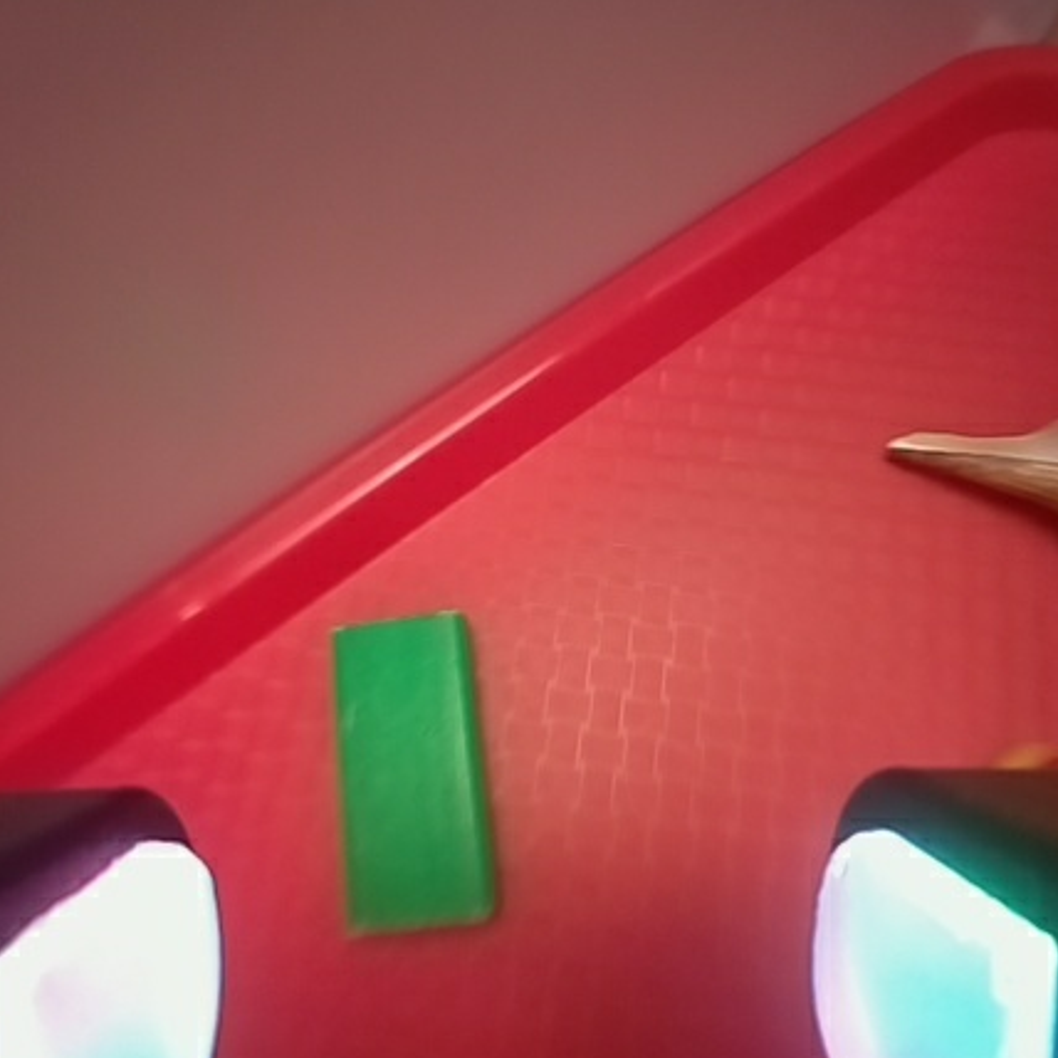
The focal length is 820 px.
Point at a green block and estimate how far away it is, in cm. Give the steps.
Location: (416, 812)
Endpoints: (397, 620), (425, 928)
Span in pixels = sqrt((425 - 397)^2 + (928 - 620)^2) = 309 px
Physical span: about 6.4 cm
Distance = focal length * physical span / span in pixels = 820 * 6.4 / 309 = 17.0 cm
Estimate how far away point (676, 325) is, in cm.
20.7
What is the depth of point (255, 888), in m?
0.180
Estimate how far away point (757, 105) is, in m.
0.188
